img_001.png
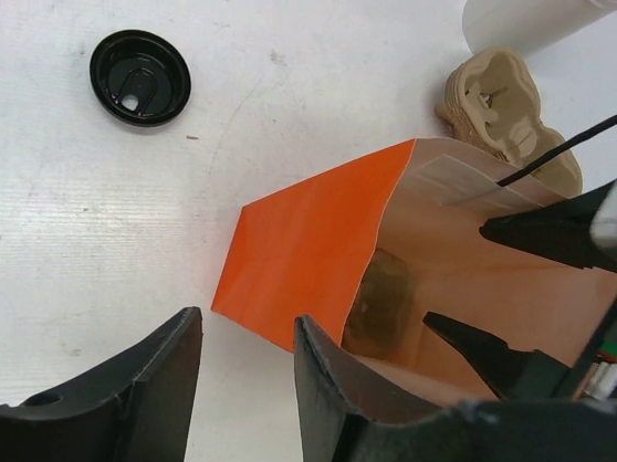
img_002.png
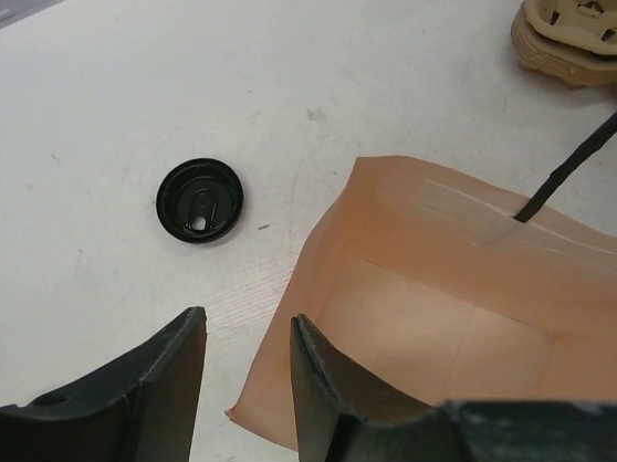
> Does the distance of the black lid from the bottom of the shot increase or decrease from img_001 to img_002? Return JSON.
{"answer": "decrease"}
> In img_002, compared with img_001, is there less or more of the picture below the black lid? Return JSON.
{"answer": "less"}
